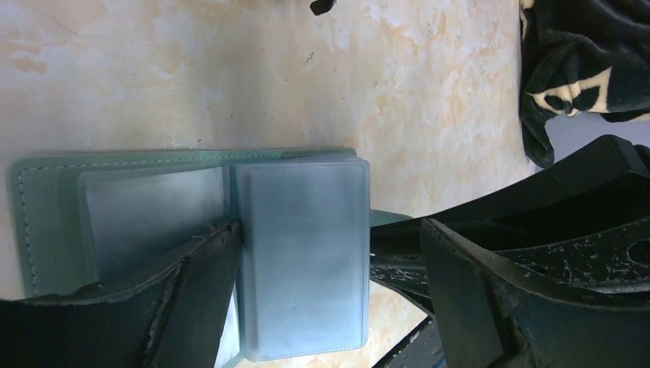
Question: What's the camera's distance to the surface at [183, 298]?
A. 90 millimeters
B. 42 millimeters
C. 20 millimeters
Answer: A

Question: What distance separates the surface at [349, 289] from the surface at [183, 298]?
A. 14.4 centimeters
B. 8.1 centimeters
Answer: B

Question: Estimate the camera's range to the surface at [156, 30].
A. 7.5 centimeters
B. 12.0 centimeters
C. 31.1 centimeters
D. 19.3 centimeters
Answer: B

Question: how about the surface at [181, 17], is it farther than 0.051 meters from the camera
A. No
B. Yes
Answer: B

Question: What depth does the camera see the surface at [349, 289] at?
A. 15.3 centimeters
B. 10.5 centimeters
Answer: A

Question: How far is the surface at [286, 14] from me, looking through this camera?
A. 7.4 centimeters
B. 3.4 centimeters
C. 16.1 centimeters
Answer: C

